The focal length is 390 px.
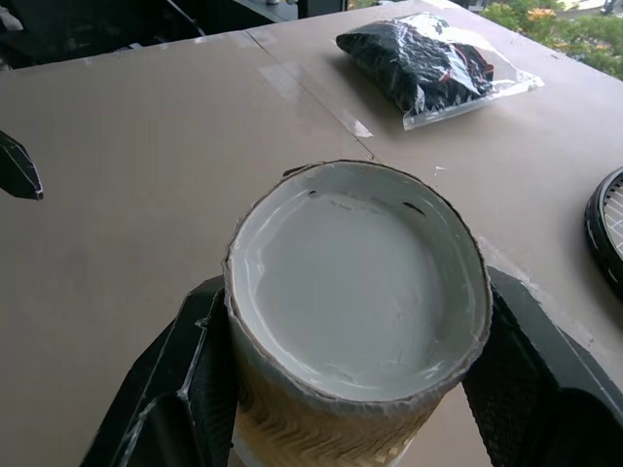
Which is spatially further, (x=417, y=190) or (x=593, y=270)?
(x=593, y=270)

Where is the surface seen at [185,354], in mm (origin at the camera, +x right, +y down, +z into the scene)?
(-20, 20, 61)

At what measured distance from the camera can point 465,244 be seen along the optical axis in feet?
0.242

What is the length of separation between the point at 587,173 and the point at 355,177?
1.218 feet

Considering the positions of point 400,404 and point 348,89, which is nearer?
point 400,404

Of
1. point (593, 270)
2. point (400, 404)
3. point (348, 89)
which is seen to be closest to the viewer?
point (400, 404)

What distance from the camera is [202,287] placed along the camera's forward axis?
8.0 cm

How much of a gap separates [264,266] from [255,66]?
47.1 cm

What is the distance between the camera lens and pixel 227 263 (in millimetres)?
71

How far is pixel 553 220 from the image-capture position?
31.3 cm

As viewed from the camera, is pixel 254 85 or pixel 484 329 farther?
pixel 254 85

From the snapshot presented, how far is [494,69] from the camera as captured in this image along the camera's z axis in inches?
16.09

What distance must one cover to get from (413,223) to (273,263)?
30mm

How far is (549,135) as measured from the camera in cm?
39.6

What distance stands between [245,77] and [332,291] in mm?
450

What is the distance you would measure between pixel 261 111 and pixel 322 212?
0.362 m

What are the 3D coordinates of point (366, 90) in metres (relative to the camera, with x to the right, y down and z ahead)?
(0.067, -0.166, 0.443)

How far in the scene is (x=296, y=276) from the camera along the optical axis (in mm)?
74

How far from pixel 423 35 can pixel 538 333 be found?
1.476 feet

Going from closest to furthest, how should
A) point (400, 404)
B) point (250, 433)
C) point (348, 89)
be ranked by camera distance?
point (400, 404) < point (250, 433) < point (348, 89)

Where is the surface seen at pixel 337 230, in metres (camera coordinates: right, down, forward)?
(0.006, -0.001, 0.079)

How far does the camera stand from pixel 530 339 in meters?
0.061

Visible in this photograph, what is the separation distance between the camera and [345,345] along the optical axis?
0.221 ft
